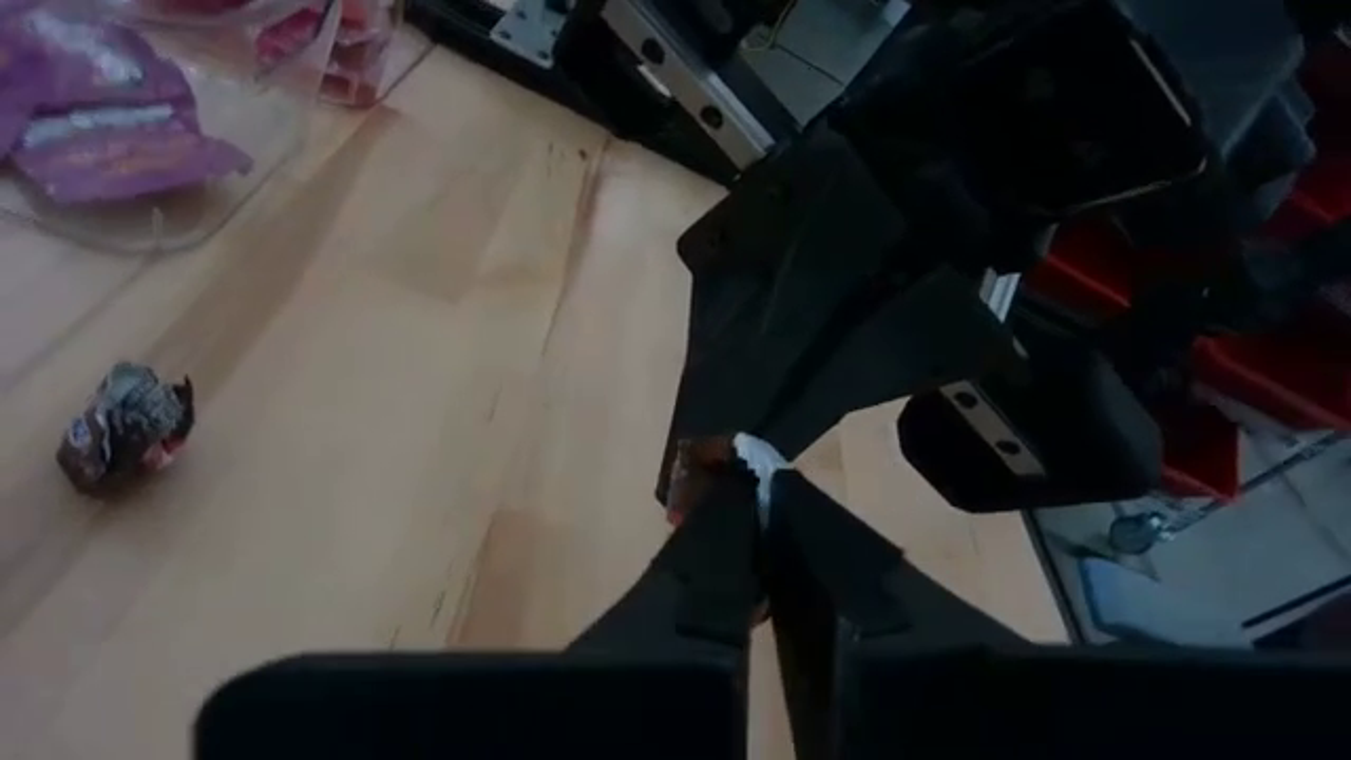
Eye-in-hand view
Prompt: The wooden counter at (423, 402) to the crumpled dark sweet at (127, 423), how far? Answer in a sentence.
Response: The distance of the wooden counter from the crumpled dark sweet is about 10.3 centimetres.

